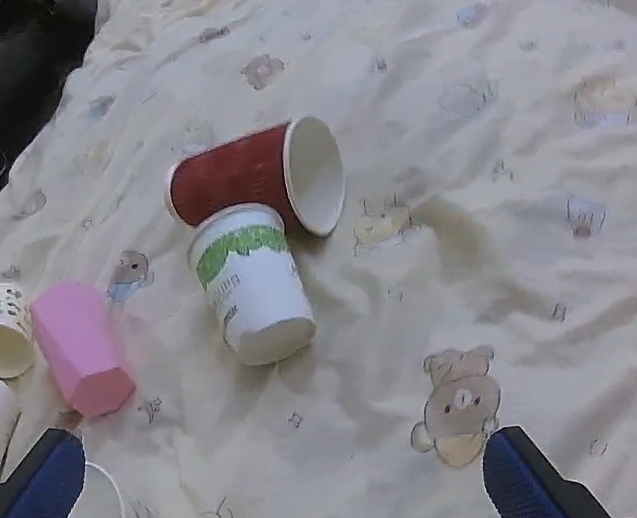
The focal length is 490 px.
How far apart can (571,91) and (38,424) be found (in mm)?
511

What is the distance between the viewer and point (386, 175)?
372 mm

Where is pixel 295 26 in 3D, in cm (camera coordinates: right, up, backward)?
(-2.5, 31.1, -59.9)

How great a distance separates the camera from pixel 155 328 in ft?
1.185

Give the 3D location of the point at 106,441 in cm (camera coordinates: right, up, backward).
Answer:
(-15.1, -13.0, -30.8)

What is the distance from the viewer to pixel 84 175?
1.785ft

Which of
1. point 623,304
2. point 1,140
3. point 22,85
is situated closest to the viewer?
point 623,304

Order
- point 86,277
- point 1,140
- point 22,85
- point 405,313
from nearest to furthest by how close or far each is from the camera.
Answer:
point 405,313 < point 86,277 < point 1,140 < point 22,85

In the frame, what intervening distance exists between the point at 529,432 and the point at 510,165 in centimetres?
18.9

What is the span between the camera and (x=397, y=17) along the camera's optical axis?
487 mm

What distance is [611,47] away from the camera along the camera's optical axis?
0.356 meters

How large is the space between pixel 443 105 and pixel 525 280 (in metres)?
0.181

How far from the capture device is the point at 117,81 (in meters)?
0.685

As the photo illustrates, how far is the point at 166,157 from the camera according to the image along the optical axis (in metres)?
0.507

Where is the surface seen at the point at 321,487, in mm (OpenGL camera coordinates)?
(3, -120, -238)

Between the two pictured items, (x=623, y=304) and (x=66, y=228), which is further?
(x=66, y=228)

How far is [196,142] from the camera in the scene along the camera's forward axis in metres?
0.503

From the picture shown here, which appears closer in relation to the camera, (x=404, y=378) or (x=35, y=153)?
(x=404, y=378)

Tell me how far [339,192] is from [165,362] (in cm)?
18.4

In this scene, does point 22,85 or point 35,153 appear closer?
point 35,153

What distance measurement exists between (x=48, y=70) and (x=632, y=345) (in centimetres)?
115.9

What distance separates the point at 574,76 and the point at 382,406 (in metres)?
0.311

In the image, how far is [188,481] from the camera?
0.258 m
